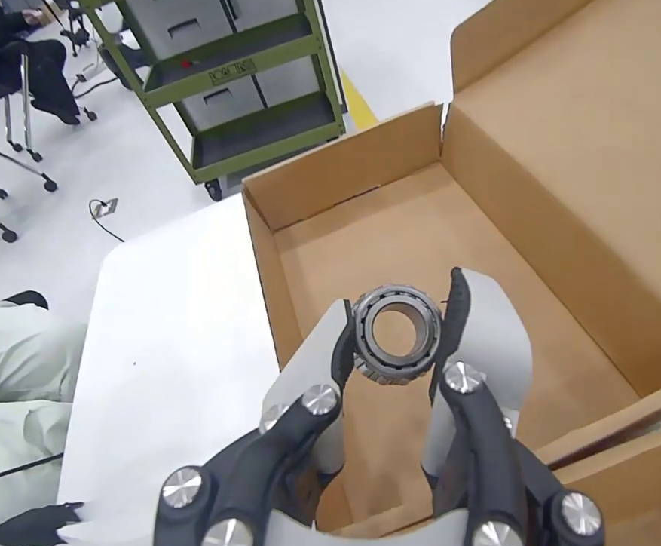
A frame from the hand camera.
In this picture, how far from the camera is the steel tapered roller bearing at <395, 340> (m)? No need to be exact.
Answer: 0.27 m.
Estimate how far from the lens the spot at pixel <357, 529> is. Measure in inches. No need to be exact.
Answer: 6 in.
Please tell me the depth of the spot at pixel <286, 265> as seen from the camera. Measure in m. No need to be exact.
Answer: 0.37 m.
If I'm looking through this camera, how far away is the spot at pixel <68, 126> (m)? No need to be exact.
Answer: 2.71 m.
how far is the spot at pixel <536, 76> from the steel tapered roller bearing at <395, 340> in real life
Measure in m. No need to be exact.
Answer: 0.25 m.
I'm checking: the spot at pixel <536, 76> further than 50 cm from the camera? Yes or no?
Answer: No.
